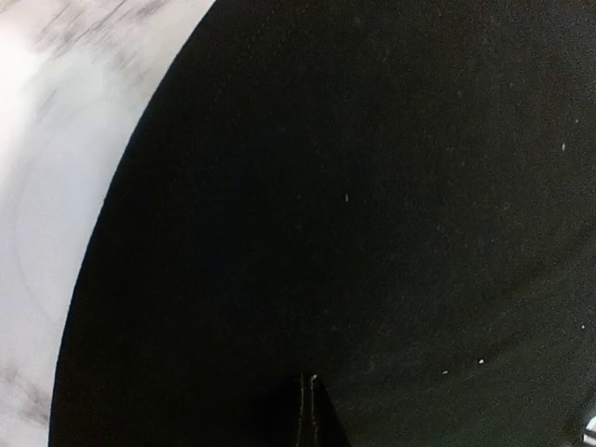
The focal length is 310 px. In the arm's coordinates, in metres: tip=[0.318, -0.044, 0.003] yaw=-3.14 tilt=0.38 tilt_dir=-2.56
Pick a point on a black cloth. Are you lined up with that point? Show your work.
Black cloth: pixel (350, 199)
Where the gripper would land: (306, 393)
Error right in the picture ≈ 0.013 m
Error up in the picture ≈ 0.062 m
Picture right, in the arm's axes = (cos(yaw), sin(yaw)) = (cos(-3.14), sin(-3.14)) = (-1.000, -0.002)
Picture up, in the arm's axes = (-sin(yaw), cos(yaw)) = (0.002, -1.000)
Move = error right × picture right + error up × picture up = 0.013 × (-1.000, -0.002) + 0.062 × (0.002, -1.000) = (-0.013, -0.062) m
New position = tip + move = (0.318, -0.044) + (-0.013, -0.062) = (0.305, -0.106) m
Distance to move = √((-0.013)² + (-0.062)²) = 0.063 m
Lined up (within 0.02 m)? 0.063 ≥ 0.02, so no
